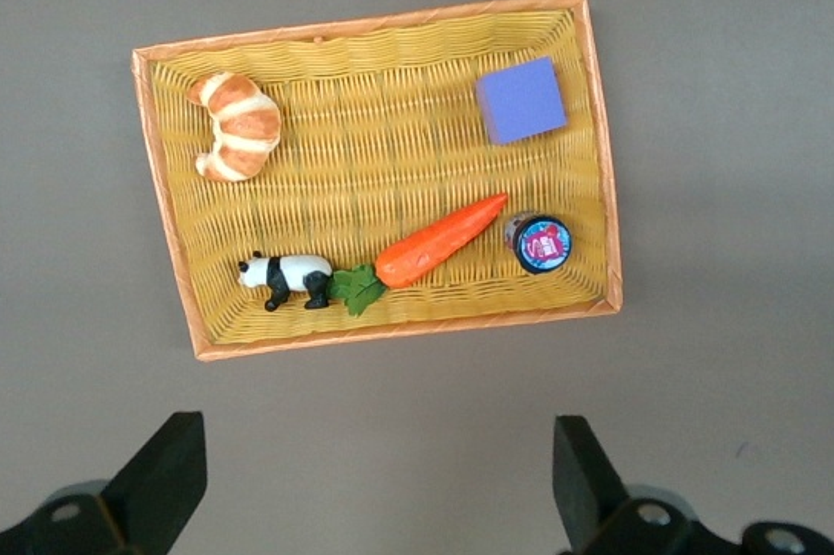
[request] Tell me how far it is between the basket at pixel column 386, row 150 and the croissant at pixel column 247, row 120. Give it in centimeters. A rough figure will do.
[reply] 13cm.
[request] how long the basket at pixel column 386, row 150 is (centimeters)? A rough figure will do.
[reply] 40cm.
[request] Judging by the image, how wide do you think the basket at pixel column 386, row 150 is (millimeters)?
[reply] 280mm.
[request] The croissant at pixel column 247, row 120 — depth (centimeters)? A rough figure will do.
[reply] 53cm.
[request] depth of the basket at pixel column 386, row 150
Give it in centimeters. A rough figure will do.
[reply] 58cm.
